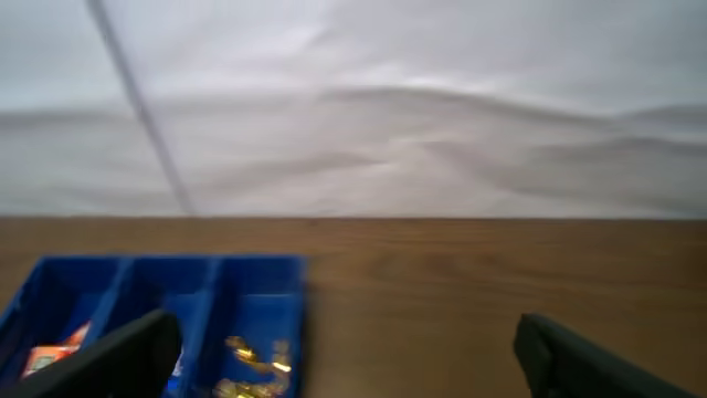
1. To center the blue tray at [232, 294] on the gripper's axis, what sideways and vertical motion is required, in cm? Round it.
15 cm to the left, 23 cm down
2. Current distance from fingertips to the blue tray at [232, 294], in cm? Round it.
~38 cm
